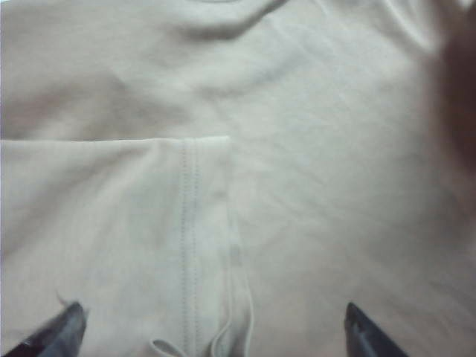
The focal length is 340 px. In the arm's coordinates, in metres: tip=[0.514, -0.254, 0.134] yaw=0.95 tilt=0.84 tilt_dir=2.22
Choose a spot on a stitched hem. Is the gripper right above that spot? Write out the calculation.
Stitched hem: at (190, 245)
Spot straight below the gripper: (173, 298)
Offset right in the image: about 0.006 m
Offset up in the image: about 0.026 m
Image right, in the arm's axes = (cos(yaw), sin(yaw)) = (cos(0.95), sin(0.95)) = (0.582, 0.813)
Image up, in the arm's axes = (-sin(yaw), cos(yaw)) = (-0.813, 0.582)
Move = offset right * image right + offset up * image up = 0.006 * (0.582, 0.813) + 0.026 * (-0.813, 0.582) = (-0.018, 0.020) m
New position = tip + move = (0.514, -0.254) + (-0.018, 0.020) = (0.496, -0.234) m
Length of the move = sqrt((-0.018)^2 + 0.020^2) = 0.027 m
Lined up (within 0.02 m)? 0.027 >= 0.02, so no
